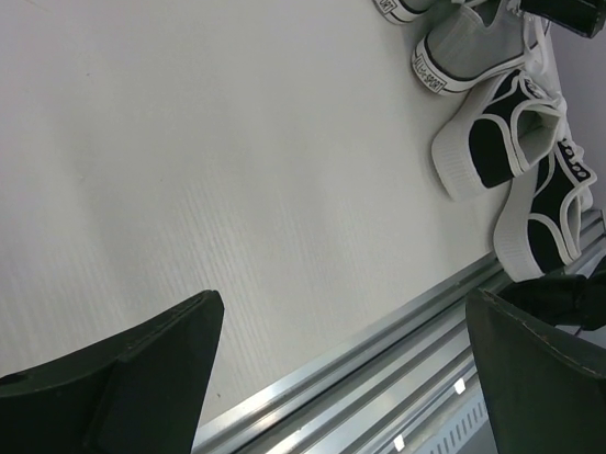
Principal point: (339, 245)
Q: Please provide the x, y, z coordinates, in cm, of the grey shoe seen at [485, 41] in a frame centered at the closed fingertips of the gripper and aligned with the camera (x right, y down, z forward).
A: (13.7, -21.2, 25.2)
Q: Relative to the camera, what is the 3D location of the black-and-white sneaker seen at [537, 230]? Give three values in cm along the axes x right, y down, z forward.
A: (21.9, -1.6, 47.1)
